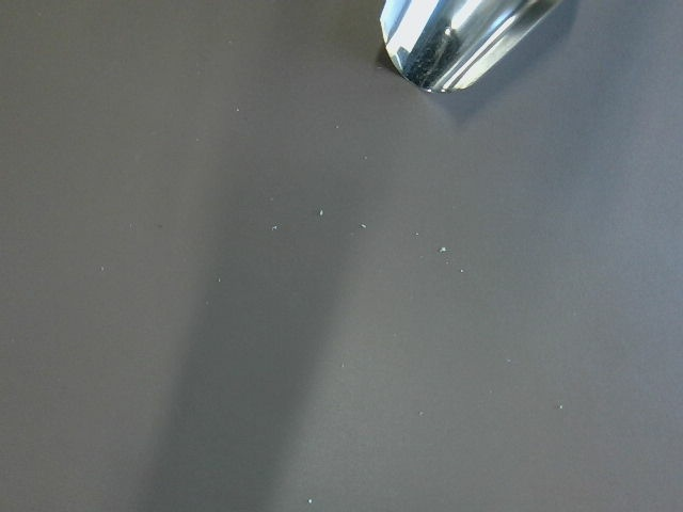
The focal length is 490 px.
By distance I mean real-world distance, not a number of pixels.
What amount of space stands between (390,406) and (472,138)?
180 millimetres

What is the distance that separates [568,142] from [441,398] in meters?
0.179

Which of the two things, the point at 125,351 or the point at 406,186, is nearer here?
the point at 406,186

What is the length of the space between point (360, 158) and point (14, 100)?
245 mm

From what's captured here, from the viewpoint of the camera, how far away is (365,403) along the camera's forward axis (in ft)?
1.063

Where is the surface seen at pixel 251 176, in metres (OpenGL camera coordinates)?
(-0.060, 0.051, -0.325)

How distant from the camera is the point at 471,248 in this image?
1.021 ft

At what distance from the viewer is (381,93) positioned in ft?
1.025

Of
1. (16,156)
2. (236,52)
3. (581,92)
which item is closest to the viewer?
(581,92)

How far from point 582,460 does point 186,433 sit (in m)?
0.261

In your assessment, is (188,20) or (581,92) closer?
(581,92)

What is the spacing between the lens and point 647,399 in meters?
0.304

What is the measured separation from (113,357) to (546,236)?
0.987 ft

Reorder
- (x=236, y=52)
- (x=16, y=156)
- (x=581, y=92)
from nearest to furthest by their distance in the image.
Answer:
(x=581, y=92)
(x=236, y=52)
(x=16, y=156)

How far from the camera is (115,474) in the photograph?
348mm

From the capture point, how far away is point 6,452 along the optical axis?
35.7 cm

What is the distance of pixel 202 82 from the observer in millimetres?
325

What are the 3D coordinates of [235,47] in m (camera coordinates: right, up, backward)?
(-0.070, 0.135, -0.322)

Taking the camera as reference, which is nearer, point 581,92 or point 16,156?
point 581,92

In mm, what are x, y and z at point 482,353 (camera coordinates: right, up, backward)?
(90, -63, -314)

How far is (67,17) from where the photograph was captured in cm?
33.3

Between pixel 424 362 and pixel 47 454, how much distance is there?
0.278 meters

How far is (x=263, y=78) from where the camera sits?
321 millimetres
